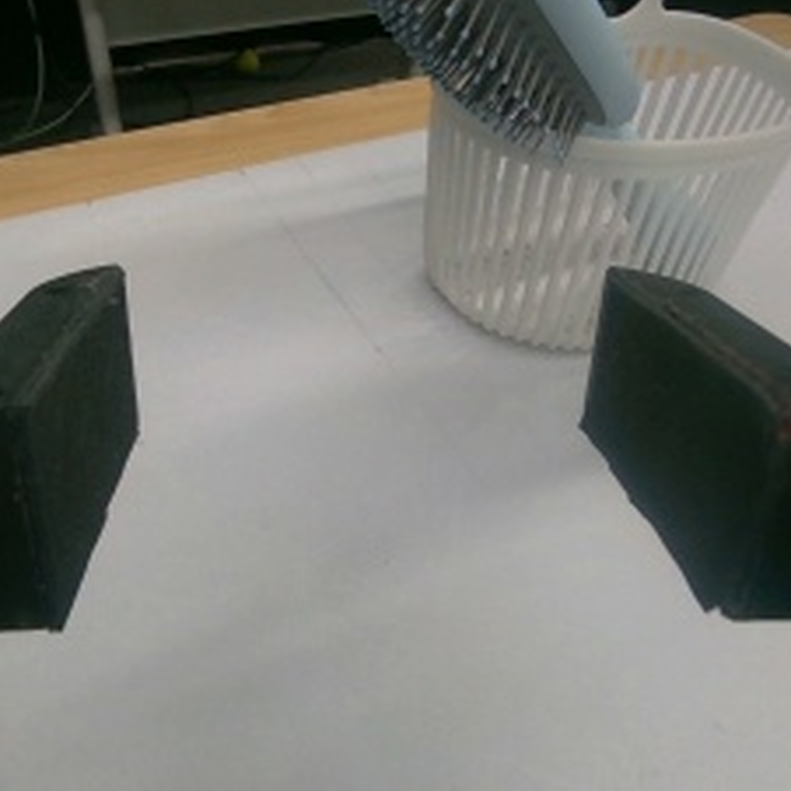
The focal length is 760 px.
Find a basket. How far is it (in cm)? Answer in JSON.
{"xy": [540, 218], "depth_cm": 25.9}
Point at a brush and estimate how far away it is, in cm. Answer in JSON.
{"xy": [491, 15], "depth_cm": 19.4}
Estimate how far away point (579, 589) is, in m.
0.23
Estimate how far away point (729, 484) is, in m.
0.08
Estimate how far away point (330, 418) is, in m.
0.28
